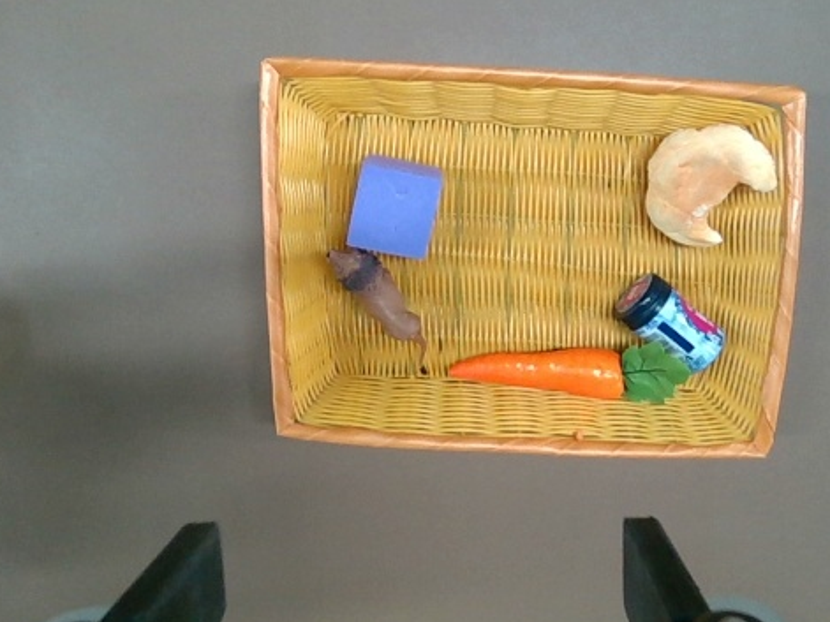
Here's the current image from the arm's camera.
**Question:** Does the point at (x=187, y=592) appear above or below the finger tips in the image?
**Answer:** Below.

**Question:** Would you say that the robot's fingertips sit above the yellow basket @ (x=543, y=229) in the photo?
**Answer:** No.

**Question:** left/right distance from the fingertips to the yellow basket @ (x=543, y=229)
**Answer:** Right: 0.074 m.

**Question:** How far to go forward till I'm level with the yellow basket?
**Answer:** 0.405 m.

